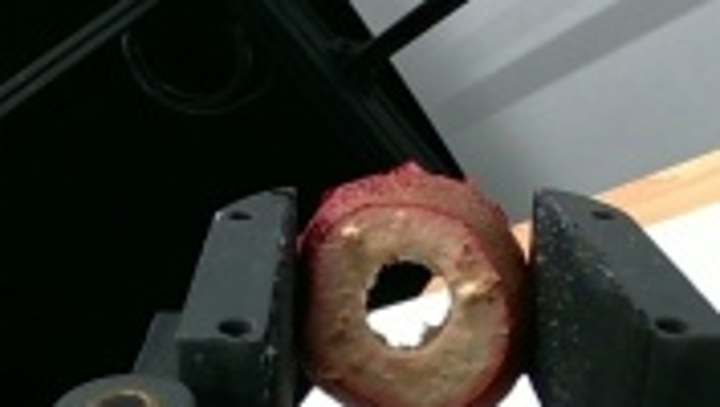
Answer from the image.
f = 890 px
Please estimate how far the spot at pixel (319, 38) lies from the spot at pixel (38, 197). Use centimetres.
52.1 cm

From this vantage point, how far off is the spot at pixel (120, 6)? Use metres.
1.390 m

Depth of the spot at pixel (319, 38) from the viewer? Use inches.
58.1 in

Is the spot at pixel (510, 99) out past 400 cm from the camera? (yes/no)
No

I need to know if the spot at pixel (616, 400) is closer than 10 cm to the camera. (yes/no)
Yes

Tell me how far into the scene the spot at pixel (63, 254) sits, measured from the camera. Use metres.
1.261 m

